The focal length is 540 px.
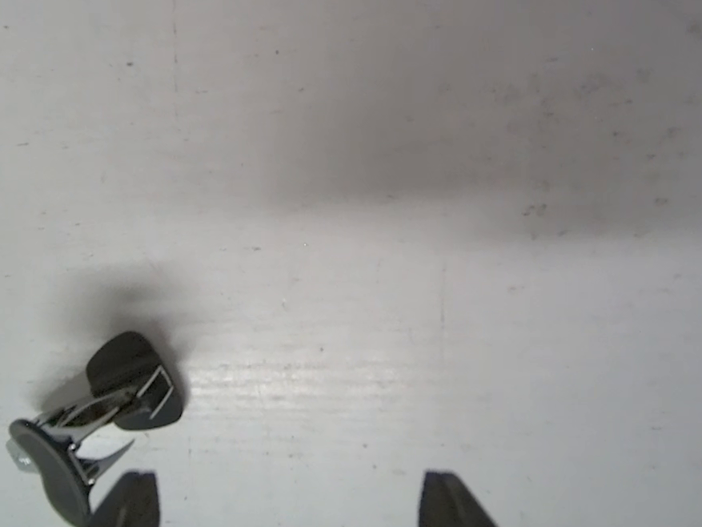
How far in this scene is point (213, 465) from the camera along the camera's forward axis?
0.170m

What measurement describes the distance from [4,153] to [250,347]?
0.287 ft

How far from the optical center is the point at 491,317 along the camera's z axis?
15.1 cm

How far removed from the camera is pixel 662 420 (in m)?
0.160

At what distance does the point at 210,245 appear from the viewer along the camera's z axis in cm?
14.6

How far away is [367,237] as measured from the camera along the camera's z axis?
145 millimetres

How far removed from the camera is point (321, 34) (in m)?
0.129

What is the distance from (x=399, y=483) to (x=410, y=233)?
0.071 metres

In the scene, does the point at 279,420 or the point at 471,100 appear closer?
the point at 471,100

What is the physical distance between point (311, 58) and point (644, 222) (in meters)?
0.089

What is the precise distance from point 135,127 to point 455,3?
86 millimetres

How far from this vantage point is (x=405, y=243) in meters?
0.145

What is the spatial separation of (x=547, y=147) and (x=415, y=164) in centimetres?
3.1

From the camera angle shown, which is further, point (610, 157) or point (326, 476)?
point (326, 476)

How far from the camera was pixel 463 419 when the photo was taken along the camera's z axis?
161mm

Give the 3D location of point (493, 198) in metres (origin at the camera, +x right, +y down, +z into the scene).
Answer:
(0.035, -0.016, 0.141)

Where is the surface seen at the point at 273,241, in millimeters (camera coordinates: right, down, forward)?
(-22, -6, 145)

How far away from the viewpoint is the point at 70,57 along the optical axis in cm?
13.0

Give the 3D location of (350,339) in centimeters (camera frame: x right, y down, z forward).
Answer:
(-0.1, 1.9, 15.4)

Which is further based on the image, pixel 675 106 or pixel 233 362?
pixel 233 362

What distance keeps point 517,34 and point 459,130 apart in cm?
2.4
